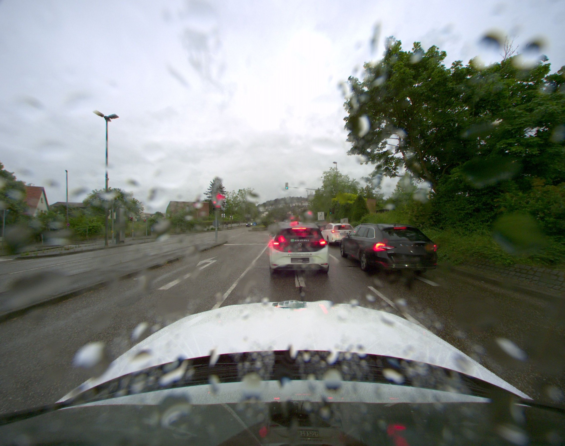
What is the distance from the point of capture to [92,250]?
13.9 metres

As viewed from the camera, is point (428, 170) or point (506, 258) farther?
point (428, 170)

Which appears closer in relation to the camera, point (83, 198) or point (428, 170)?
point (428, 170)

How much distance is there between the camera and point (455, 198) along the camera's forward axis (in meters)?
8.88

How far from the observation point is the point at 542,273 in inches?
190

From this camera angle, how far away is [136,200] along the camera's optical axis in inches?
2752

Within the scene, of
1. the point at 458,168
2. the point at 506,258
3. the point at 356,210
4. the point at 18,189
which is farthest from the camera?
the point at 18,189

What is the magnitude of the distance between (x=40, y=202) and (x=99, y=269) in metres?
56.9

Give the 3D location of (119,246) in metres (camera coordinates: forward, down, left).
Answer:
(16.16, 1.89, 12.74)

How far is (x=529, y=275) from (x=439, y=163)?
6.80 m

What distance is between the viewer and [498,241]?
6481 millimetres

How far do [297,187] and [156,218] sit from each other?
2705 cm

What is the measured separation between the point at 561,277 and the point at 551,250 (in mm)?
1618

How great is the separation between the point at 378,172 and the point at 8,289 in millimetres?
17637

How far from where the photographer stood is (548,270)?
4.78 meters

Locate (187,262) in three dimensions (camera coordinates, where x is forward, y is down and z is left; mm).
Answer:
(8352, 1598, 3905)

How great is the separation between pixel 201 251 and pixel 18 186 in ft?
117

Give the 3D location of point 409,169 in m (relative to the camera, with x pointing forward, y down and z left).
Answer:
(13.13, -3.17, -7.61)

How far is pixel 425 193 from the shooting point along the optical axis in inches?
427

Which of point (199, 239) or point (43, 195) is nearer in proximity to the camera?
point (199, 239)

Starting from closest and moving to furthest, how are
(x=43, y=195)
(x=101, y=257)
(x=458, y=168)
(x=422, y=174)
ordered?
(x=458, y=168) < (x=101, y=257) < (x=422, y=174) < (x=43, y=195)

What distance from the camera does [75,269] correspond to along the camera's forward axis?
7.66 meters

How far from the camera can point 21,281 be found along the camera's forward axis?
237 inches
